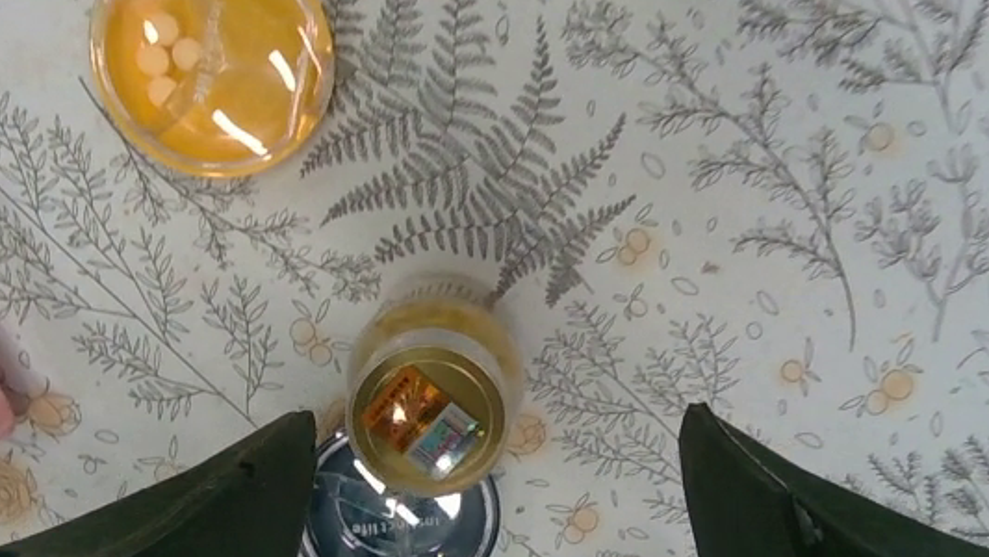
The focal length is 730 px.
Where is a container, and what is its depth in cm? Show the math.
Position in the image: (210, 38)
Edge pixels: (91, 51), (333, 51)
Apparent size = 333 - 91 = 242 px
Actual size ≈ 7.5 cm
Depth = focal length * actual size / apparent size = 730 * 7.5 / 242 = 22.6 cm
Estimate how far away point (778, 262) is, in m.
0.27
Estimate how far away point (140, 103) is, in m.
0.23
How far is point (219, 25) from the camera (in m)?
0.23
